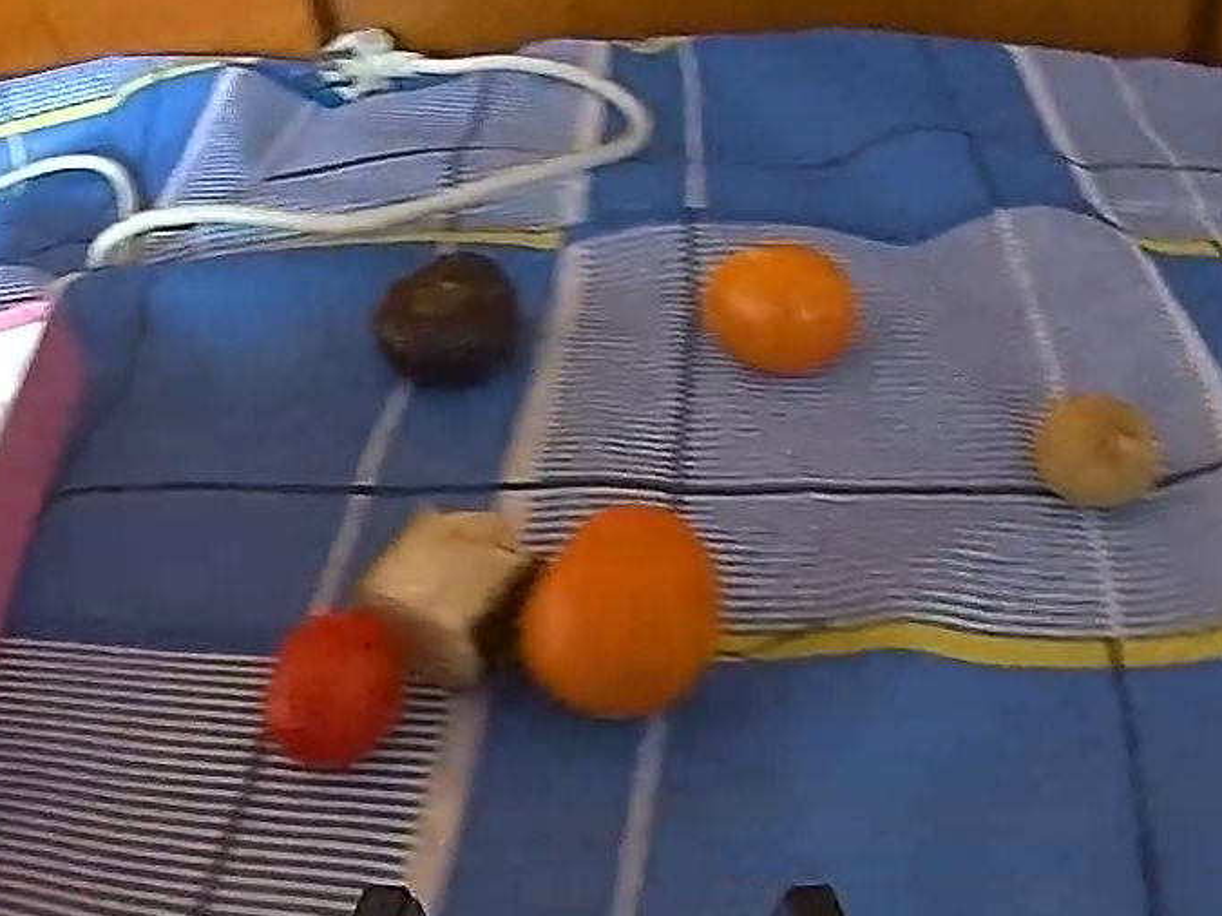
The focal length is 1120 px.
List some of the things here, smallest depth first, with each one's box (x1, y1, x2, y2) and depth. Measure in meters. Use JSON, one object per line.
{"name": "orange fruit", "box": [518, 503, 719, 719], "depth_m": 0.193}
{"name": "red tomato", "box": [264, 608, 404, 769], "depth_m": 0.201}
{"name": "small tan round ball", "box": [1032, 393, 1162, 509], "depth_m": 0.219}
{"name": "orange fruit", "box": [702, 243, 860, 377], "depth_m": 0.260}

